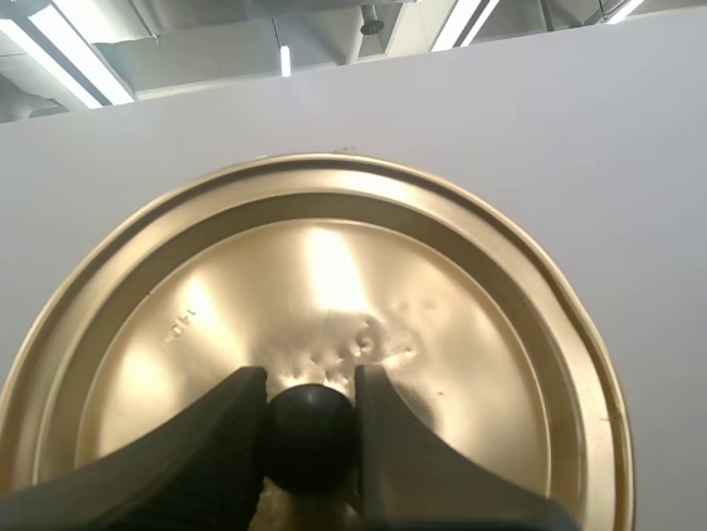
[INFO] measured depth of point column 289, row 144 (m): 0.352
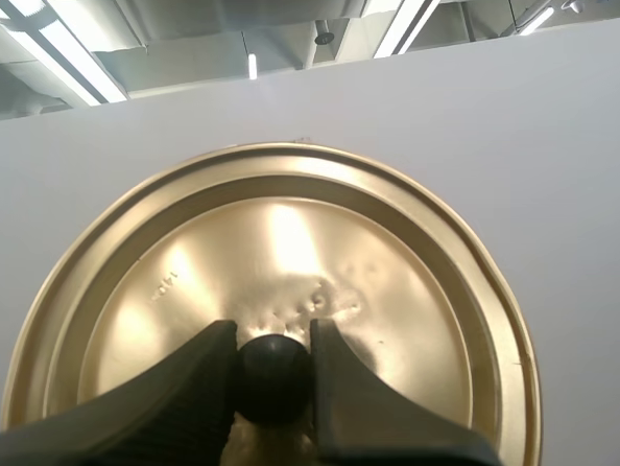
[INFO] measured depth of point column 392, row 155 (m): 0.360
